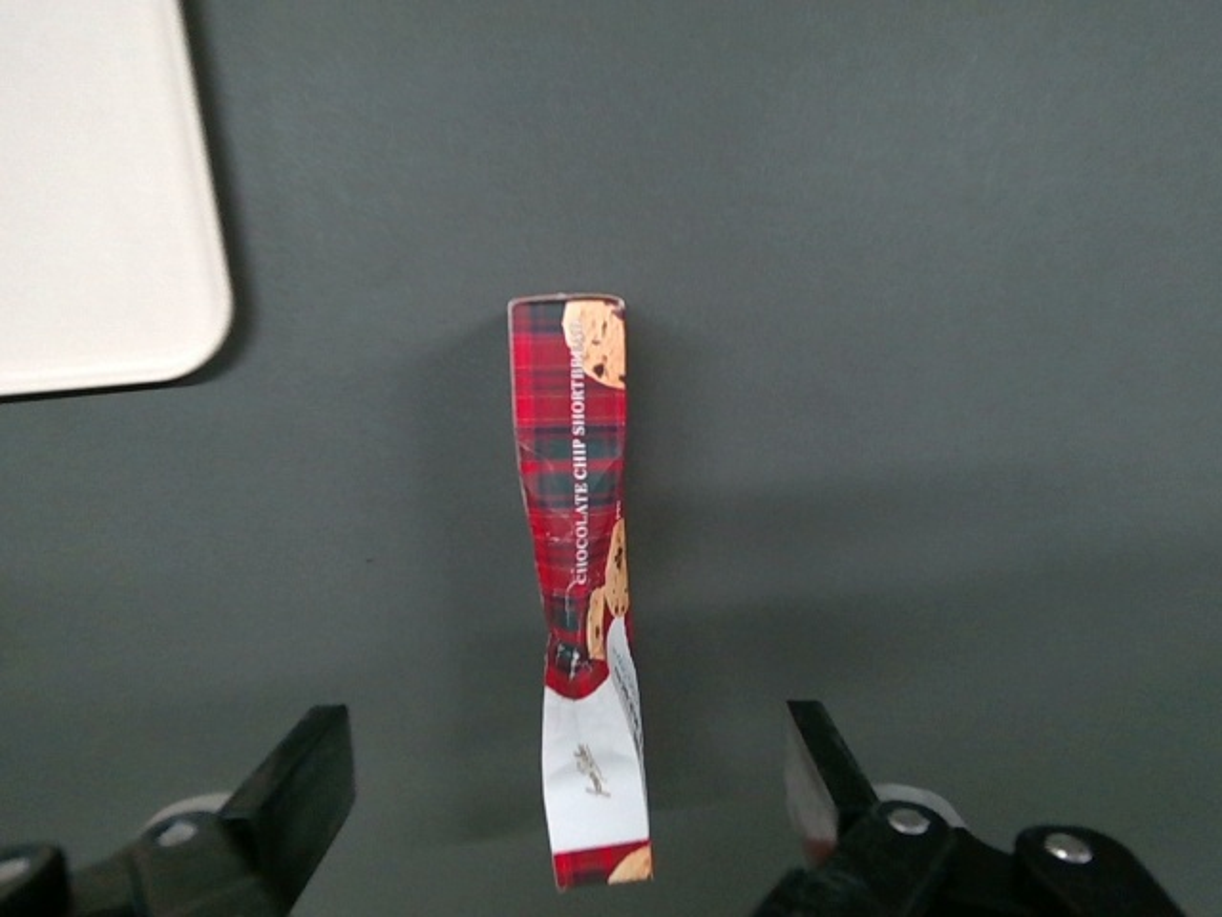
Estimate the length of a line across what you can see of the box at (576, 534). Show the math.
Physical size ≈ 22.8 cm
Edges: (565, 294), (594, 882)
Apparent size = √((594 - 565)² + (882 - 294)²) = 589 px
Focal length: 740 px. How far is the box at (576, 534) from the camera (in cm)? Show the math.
Depth = focal length × physical size / apparent size = 740 × 22.8 / 589 = 28.6 cm
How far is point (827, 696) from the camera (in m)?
0.39
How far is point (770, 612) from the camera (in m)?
0.38
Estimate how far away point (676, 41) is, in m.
0.32
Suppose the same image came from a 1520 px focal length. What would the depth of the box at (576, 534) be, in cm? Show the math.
Depth = focal length × physical size / apparent size = 1520 × 22.8 / 589 = 58.8 cm
